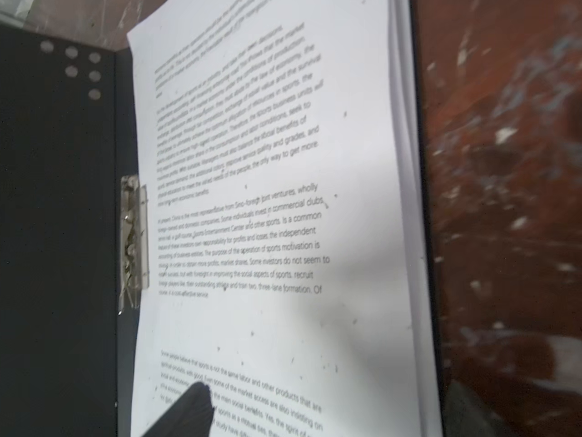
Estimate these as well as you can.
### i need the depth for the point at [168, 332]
Roughly 20.6 cm.

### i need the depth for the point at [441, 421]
Roughly 9.4 cm.

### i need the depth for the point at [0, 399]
Roughly 21.7 cm.

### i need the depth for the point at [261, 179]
Roughly 14.9 cm.

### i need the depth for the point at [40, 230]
Roughly 23.4 cm.

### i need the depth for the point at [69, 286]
Roughly 24.0 cm.

